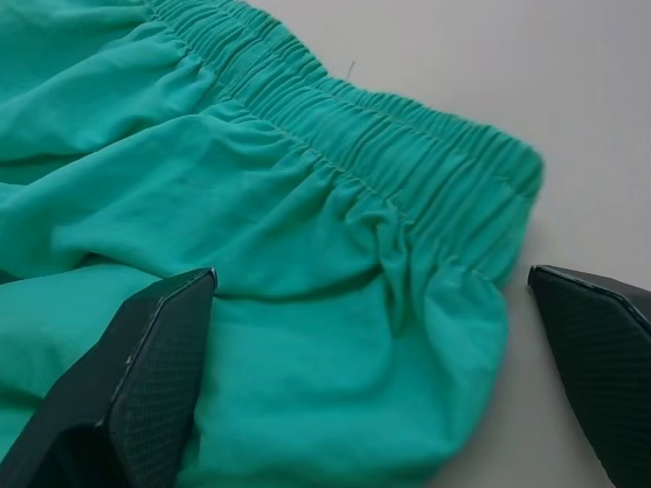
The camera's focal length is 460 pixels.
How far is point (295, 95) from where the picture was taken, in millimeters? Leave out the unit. 119
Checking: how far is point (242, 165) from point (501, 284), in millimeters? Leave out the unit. 65
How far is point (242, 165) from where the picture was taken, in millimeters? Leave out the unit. 111
